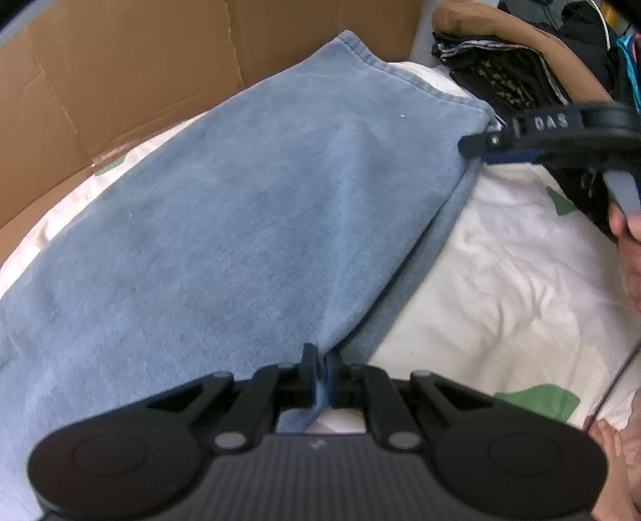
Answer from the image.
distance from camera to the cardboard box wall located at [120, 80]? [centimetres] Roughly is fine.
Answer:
The cardboard box wall located at [120, 80] sits about 19 cm away.
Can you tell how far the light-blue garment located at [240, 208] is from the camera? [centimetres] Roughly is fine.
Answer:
The light-blue garment located at [240, 208] sits about 18 cm away.
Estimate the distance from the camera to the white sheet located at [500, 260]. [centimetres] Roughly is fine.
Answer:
Its depth is about 17 cm.
